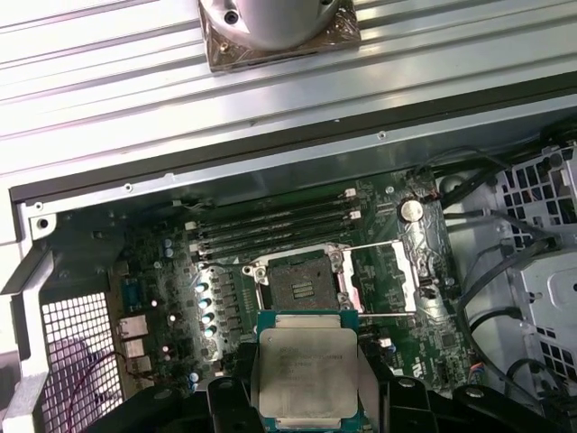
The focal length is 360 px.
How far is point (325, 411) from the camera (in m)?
0.154
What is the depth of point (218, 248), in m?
0.334
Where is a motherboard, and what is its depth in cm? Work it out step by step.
Position in the image: (361, 245)
Endpoints: (123, 322), (456, 279)
Span in the image = √((456 - 123)² + (322 - 279)²) = 336 px
Real span ≈ 29.9 cm
Depth = focal length · real span / span in the image = 360 · 29.9 / 336 = 32.0 cm
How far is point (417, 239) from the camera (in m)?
0.332
